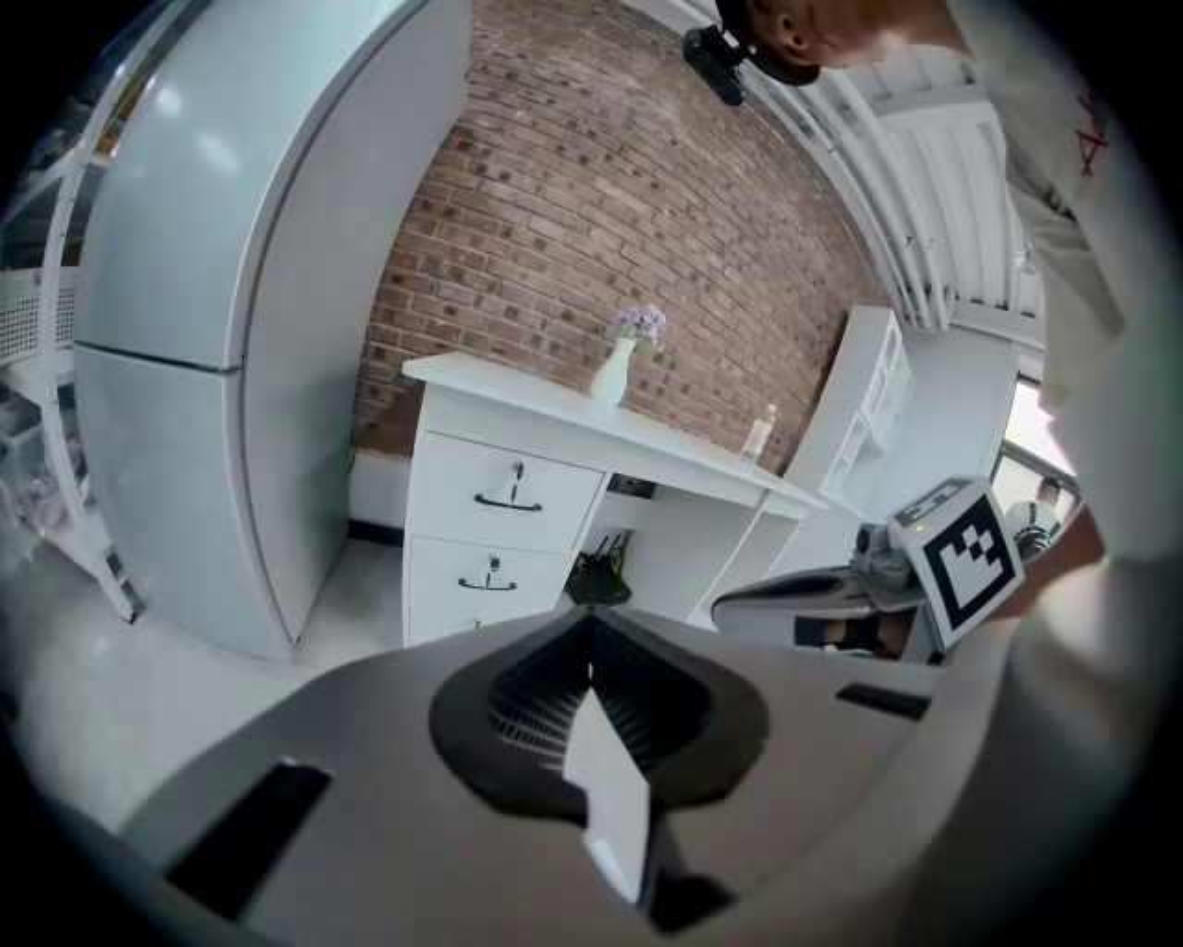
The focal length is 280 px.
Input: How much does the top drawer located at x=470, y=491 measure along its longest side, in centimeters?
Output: Approximately 30.6 centimeters.
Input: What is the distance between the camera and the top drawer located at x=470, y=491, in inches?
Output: Approximately 16.8 inches.
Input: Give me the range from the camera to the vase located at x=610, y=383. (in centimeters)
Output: Approximately 82.1 centimeters.
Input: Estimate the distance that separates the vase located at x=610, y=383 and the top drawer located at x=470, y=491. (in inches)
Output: Approximately 21.8 inches.
